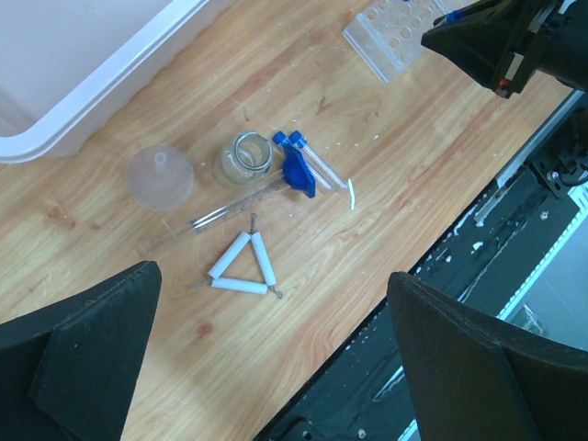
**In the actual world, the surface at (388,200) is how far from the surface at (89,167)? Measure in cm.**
31.0 centimetres

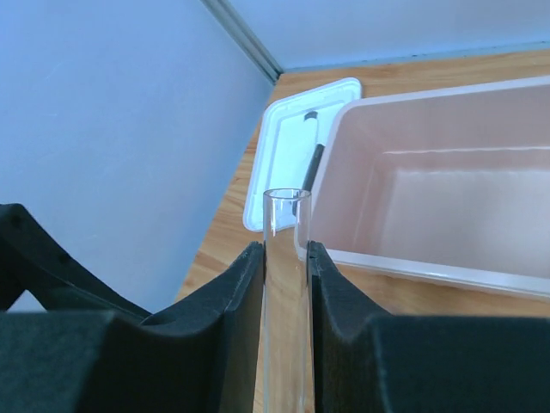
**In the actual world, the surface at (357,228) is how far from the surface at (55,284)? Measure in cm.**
37.5 centimetres

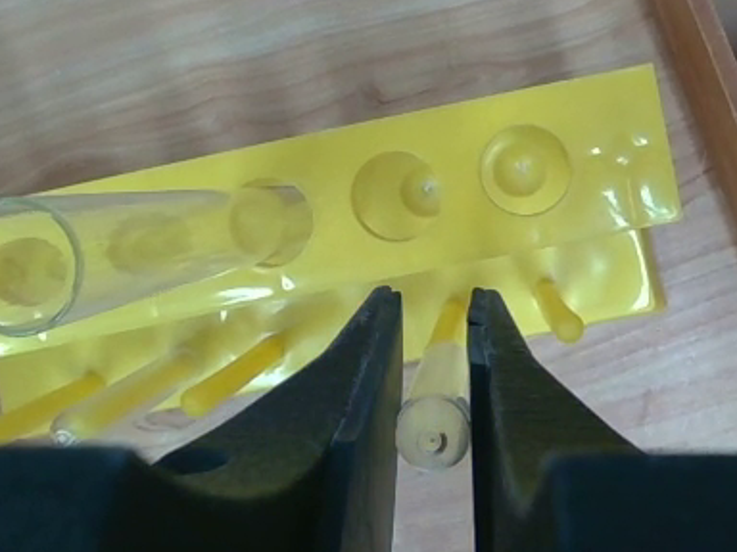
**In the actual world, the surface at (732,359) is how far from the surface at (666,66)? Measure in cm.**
10.4 centimetres

